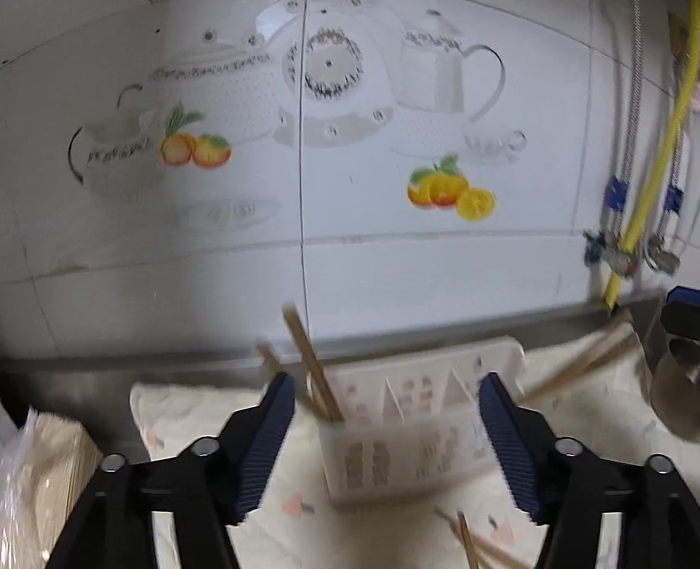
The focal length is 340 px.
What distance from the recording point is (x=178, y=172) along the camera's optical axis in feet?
0.86

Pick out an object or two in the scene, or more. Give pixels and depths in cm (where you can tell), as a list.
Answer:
- wrapped packet (40, 482)
- pale printed cloth (328, 559): 23.5 cm
- white utensil holder (417, 431): 23.5 cm
- worktop (78, 371)

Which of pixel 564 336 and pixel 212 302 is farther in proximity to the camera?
pixel 564 336

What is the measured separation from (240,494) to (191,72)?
298 mm

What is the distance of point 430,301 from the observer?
0.37 meters

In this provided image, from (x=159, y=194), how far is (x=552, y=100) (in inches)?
16.07

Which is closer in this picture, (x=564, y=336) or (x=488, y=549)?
(x=488, y=549)

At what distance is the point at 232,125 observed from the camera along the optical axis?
0.838ft

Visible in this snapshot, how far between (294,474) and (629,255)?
1.553ft

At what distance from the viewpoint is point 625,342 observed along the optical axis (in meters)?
0.43

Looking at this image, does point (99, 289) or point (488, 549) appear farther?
point (99, 289)

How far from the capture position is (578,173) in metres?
0.33

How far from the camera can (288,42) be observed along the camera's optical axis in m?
0.23

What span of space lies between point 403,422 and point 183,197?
259 millimetres

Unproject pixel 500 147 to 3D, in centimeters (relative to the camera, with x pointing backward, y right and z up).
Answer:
(-30.5, 15.0, 14.1)

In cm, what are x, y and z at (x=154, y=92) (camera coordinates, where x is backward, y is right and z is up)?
(-22.5, -17.3, 16.4)

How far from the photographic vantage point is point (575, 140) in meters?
0.31

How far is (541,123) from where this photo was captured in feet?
0.98
